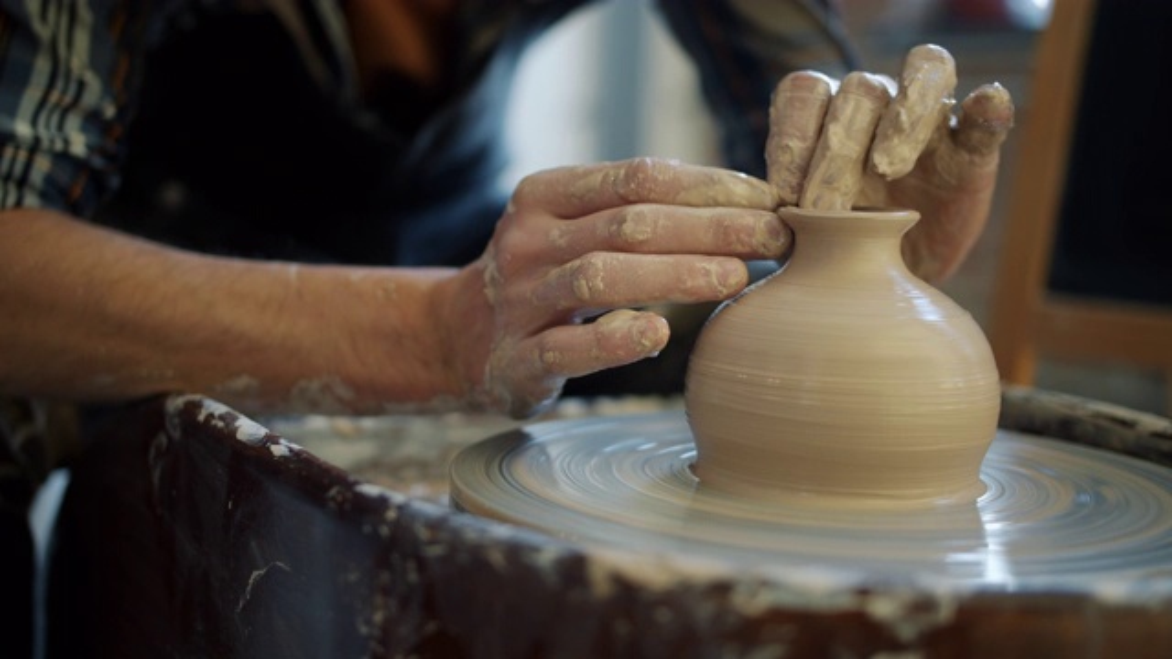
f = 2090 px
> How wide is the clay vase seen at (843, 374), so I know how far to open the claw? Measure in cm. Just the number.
13.5
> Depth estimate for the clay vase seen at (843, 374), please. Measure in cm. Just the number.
89.9
